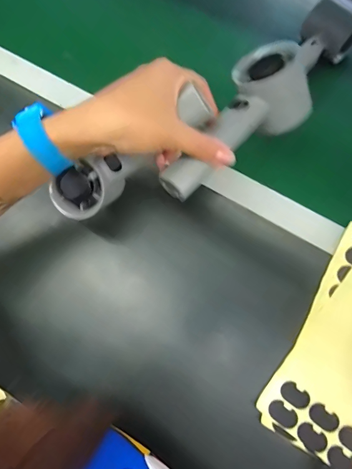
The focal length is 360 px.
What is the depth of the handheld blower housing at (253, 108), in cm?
30.0
